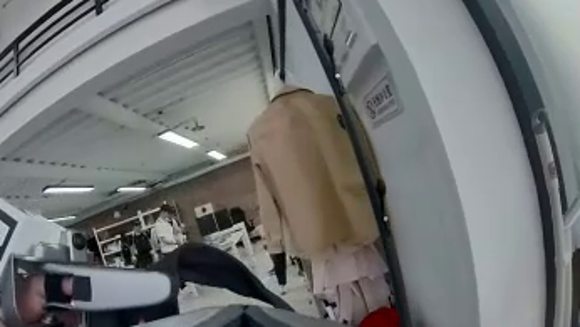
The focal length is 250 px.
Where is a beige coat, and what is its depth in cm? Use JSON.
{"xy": [310, 186], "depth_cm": 106.2}
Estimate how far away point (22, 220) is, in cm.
16.3
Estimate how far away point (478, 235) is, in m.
0.473
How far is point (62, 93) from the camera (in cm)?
186.4
